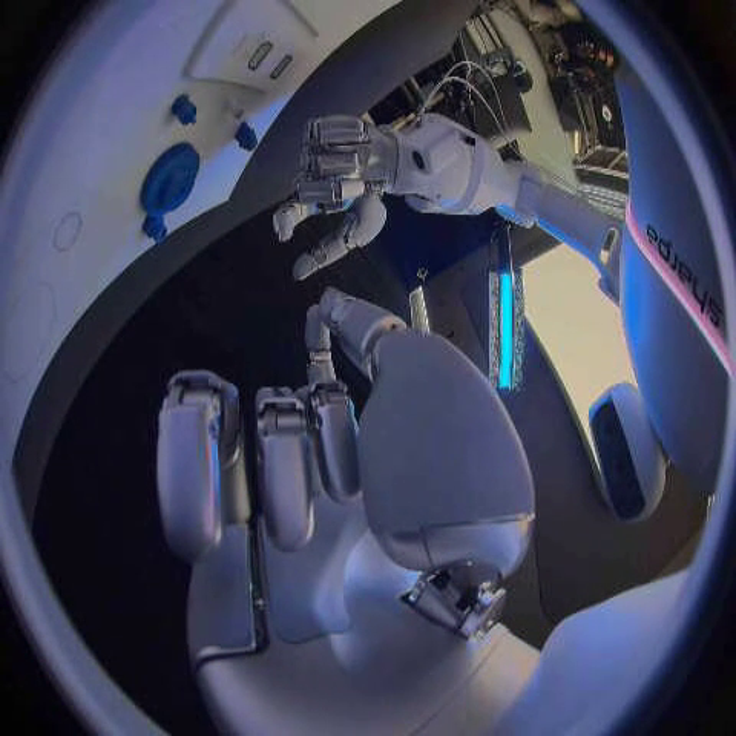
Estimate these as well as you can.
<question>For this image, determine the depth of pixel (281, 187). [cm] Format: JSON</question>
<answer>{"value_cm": 45.6}</answer>
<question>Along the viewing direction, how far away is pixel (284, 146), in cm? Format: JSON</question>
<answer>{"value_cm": 27.0}</answer>
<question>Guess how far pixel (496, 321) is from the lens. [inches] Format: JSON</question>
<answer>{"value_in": 25.1}</answer>
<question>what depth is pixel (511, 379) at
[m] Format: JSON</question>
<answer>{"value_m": 0.622}</answer>
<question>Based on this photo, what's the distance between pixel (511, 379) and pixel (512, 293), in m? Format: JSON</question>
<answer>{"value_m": 0.241}</answer>
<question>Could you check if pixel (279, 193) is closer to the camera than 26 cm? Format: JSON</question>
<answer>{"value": false}</answer>
